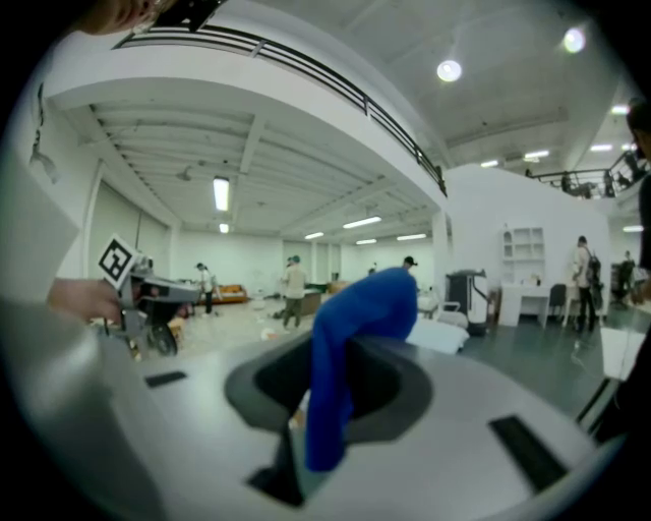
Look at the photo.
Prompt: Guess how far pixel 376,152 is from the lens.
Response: 133.9 centimetres

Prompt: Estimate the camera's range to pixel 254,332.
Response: 293.9 centimetres

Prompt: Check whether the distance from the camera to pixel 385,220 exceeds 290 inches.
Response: No

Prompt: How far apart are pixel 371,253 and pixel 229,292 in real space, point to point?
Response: 633.0 centimetres

